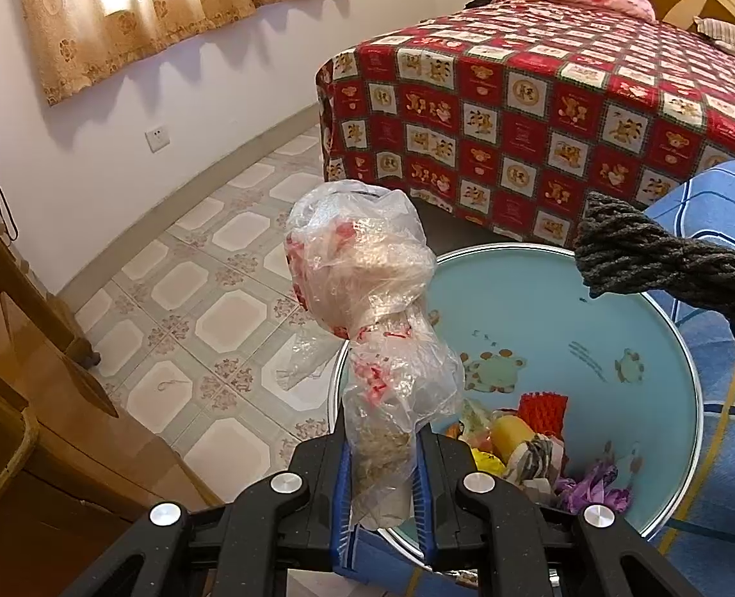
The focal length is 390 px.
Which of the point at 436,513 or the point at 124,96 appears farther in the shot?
the point at 124,96

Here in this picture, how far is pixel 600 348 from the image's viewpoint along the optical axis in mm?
269

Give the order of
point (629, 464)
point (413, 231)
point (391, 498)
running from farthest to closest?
point (629, 464) > point (413, 231) > point (391, 498)

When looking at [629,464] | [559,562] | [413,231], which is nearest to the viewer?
[559,562]

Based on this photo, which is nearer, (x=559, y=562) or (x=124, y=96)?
(x=559, y=562)

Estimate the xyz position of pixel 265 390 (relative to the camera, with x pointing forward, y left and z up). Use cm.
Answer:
(91.8, 24.8, -22.2)

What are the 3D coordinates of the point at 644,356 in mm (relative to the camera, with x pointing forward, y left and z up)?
(225, -194, -40)

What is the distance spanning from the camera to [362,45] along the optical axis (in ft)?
2.662

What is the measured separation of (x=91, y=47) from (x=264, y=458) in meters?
1.357

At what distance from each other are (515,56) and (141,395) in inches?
48.24

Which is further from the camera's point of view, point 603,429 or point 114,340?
point 114,340

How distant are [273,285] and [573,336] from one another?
97.8 centimetres

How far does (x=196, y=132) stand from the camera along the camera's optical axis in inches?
56.15

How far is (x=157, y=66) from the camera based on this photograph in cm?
113.7

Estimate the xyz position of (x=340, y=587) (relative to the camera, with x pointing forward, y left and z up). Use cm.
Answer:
(59.5, 5.6, -53.9)

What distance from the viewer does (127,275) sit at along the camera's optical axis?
1.317 m

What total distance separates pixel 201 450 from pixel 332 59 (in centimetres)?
100.9

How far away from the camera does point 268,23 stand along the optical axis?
1.426 m

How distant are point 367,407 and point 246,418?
2.834 ft

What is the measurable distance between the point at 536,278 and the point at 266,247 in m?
1.121

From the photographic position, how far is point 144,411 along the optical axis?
3.002 ft

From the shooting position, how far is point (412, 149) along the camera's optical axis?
92.2cm

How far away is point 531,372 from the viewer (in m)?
0.347
